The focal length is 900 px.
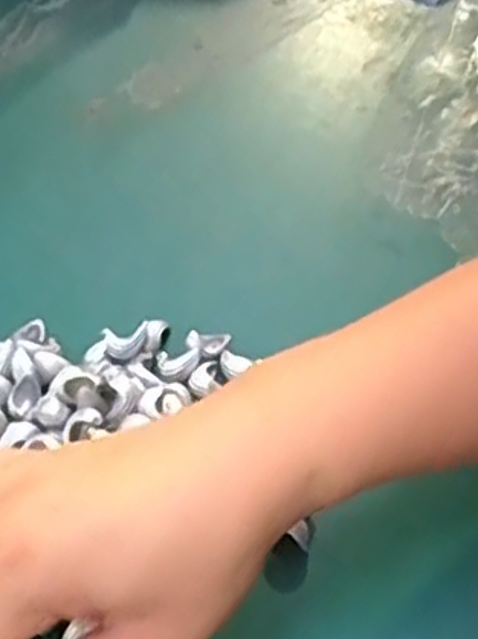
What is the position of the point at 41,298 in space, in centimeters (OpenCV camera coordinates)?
(-9.1, -1.0, 42.5)

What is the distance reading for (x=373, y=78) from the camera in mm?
493

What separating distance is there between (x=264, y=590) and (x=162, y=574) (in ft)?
0.301

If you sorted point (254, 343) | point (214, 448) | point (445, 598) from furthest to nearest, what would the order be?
point (254, 343)
point (445, 598)
point (214, 448)

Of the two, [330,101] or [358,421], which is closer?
[358,421]

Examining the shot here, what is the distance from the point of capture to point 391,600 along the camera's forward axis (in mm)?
326

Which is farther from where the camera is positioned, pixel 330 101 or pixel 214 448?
pixel 330 101

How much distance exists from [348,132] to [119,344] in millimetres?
176

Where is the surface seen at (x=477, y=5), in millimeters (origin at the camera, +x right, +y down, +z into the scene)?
(145, -191, 534)

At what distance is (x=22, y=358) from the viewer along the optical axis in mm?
384

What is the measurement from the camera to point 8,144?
48.2 centimetres

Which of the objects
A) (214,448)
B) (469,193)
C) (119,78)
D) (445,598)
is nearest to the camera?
(214,448)

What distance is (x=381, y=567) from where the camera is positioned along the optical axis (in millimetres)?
332

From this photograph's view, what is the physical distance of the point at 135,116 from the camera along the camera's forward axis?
1.639ft

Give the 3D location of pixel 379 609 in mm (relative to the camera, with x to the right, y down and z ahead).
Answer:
(51, 105, 324)

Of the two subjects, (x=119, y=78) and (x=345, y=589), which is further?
(x=119, y=78)

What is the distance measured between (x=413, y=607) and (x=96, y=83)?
333 millimetres

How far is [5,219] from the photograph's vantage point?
1.484 ft

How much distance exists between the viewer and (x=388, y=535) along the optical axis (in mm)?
337

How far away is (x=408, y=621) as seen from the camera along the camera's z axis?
32.1 cm

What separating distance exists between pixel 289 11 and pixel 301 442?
35.1 cm

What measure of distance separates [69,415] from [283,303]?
112mm
